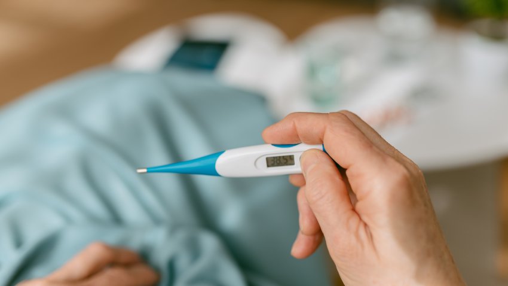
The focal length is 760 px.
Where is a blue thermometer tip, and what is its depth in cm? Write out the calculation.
Pixel: (188, 166)
Edge pixels: (136, 171), (214, 163)
Size in pixels = √((214 - 136)² + (171 - 163)²) = 78 px
Physical size ≈ 5.1 cm
Distance = focal length · physical size / size in pixels = 760 · 5.1 / 78 = 49.7 cm
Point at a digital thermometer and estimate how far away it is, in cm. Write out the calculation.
Pixel: (242, 161)
Edge pixels: (138, 172), (325, 150)
Size in pixels = √((325 - 138)² + (172 - 150)²) = 188 px
Physical size ≈ 12.2 cm
Distance = focal length · physical size / size in pixels = 760 · 12.2 / 188 = 49.3 cm
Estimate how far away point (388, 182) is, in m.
0.430
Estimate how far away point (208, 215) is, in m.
0.630
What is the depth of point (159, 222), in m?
0.600
